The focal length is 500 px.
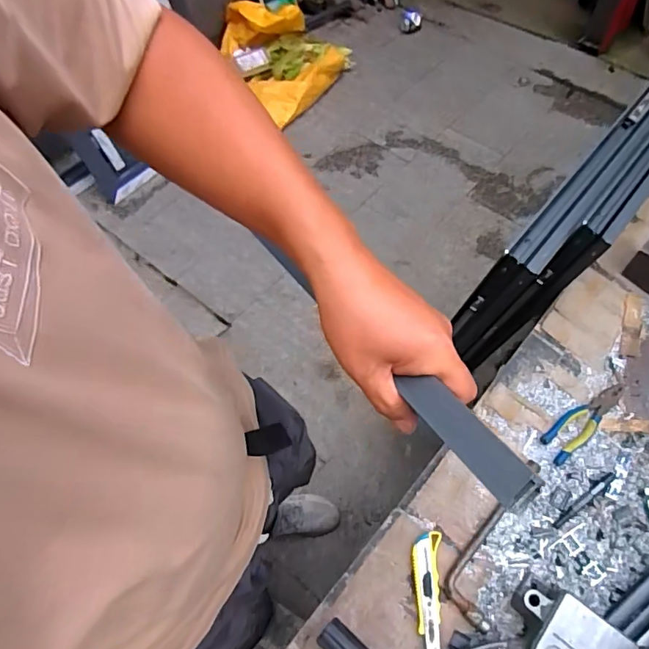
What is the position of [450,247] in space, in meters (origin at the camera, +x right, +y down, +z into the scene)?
(0.485, -0.284, 1.853)

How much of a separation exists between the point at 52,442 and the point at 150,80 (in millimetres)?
234

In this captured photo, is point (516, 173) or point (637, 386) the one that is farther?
point (516, 173)

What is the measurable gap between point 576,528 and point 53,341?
0.75m

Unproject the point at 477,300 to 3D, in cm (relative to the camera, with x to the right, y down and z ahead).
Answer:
(27.3, -4.0, 85.0)

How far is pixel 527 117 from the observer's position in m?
2.14

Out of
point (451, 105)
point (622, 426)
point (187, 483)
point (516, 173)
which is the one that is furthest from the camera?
point (451, 105)

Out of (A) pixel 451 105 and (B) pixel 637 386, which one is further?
(A) pixel 451 105

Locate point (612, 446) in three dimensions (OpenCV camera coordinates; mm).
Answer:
(483, 205, 765)

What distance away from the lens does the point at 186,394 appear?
0.38m

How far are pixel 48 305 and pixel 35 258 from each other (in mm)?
24

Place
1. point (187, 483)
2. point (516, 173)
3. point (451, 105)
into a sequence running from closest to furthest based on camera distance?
point (187, 483) → point (516, 173) → point (451, 105)

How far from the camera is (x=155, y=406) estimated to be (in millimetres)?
336

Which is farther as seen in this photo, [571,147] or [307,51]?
[307,51]

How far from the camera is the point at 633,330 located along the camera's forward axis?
34.25 inches

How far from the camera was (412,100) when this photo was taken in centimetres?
221.1

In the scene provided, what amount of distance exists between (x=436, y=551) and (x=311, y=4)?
265.8 centimetres

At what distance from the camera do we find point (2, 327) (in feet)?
0.78

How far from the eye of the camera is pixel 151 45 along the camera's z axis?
347mm

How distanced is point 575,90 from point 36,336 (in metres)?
2.56

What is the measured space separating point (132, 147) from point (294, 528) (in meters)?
1.16

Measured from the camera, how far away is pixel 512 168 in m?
2.00

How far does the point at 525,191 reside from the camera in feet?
6.34
